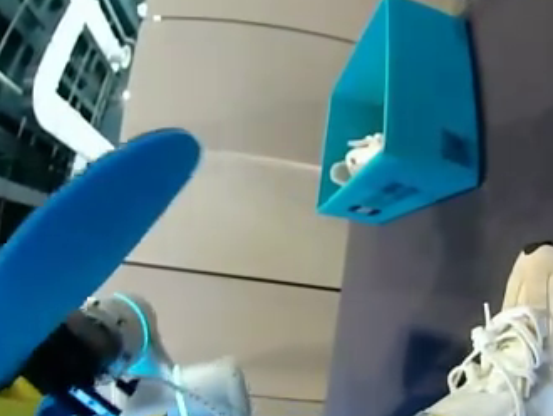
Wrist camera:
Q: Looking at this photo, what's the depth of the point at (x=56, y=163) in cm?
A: 587
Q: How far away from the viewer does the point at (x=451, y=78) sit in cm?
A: 43
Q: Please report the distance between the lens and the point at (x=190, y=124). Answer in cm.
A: 196
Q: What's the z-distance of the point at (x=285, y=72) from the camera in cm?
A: 193
